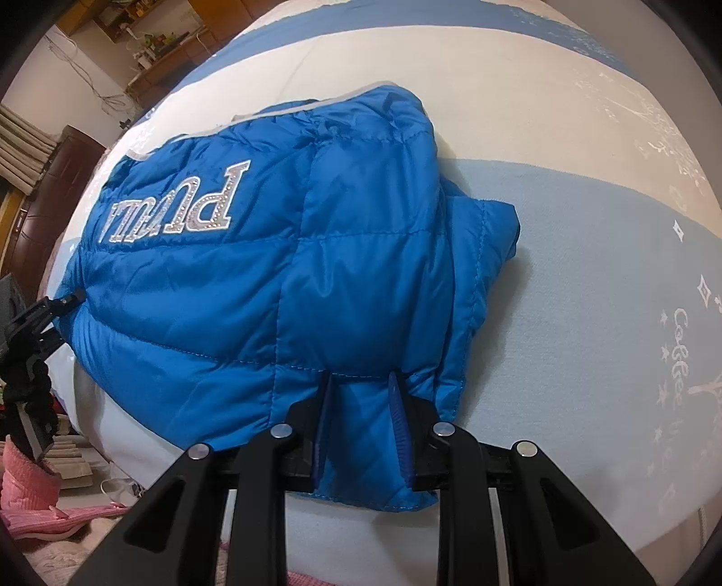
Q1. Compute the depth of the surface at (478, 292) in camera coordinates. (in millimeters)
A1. Approximately 118mm.

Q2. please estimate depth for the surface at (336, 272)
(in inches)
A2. Approximately 4.7in.

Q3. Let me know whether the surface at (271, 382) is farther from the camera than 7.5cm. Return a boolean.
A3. True

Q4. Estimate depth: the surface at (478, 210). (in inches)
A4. Approximately 5.1in.

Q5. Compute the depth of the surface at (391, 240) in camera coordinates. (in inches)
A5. Approximately 4.7in.

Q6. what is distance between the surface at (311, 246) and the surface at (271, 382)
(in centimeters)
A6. Approximately 6.7cm.

